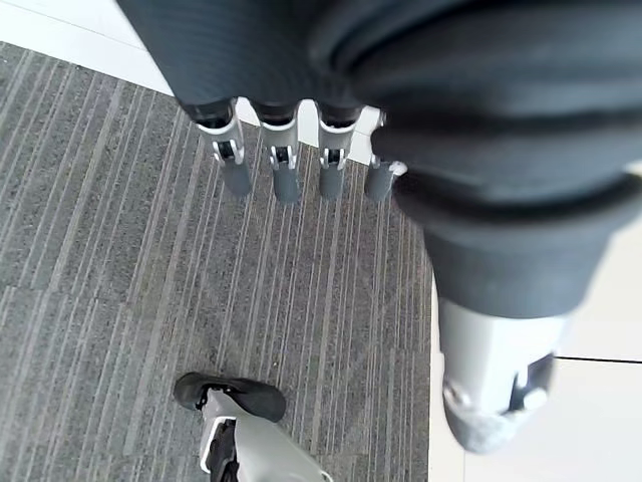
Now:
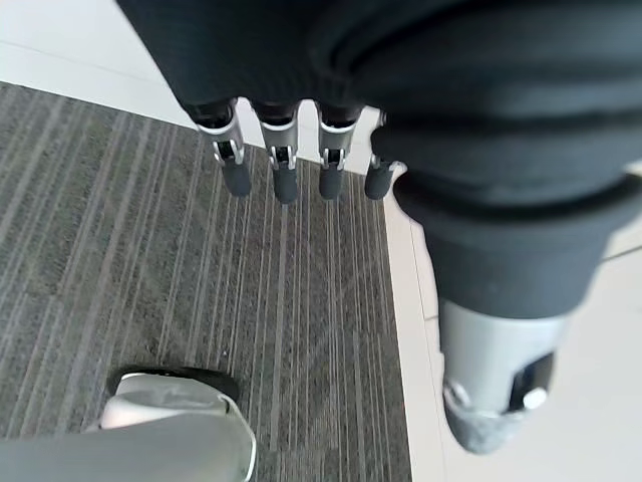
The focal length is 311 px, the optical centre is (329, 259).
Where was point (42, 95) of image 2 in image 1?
[101, 78]
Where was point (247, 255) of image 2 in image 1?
[298, 267]
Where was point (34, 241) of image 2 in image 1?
[102, 245]
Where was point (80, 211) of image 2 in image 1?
[144, 215]
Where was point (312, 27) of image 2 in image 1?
on the gripper
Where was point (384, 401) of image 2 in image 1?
[412, 415]
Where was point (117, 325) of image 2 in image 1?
[181, 333]
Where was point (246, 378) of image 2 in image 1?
[292, 388]
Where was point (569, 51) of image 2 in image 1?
on the gripper
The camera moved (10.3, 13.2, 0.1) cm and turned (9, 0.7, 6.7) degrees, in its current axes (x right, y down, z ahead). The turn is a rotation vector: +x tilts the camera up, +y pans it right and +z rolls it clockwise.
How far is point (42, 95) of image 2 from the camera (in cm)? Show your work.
In image 1: (101, 78)
Lens distortion: small
Corrected for the turn = (101, 78) rotated by (-9, -0.7, -6.7) degrees = (95, 163)
Parallax in y = 163 - 95 = 68 px
Pixels from centre = 163 - 259 = -96 px
Depth = (focal length * move down - pixels from centre * move ahead) / parallax = (311 * 13.2 - (-96) * 0.1) / 68 = (4105.2 - (-9.6)) / 68 = 4114.8 / 68 = 60.5 cm
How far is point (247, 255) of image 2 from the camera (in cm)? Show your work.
In image 1: (298, 267)
Lens distortion: small
Corrected for the turn = (298, 267) rotated by (-9, -0.7, -6.7) degrees = (298, 320)
Parallax in y = 320 - 255 = 65 px
Pixels from centre = 320 - 259 = 61 px
Depth = (focal length * move down - pixels from centre * move ahead) / parallax = (311 * 13.2 - 61 * 0.1) / 65 = (4105.2 - 6.1) / 65 = 4099.1 / 65 = 63.1 cm
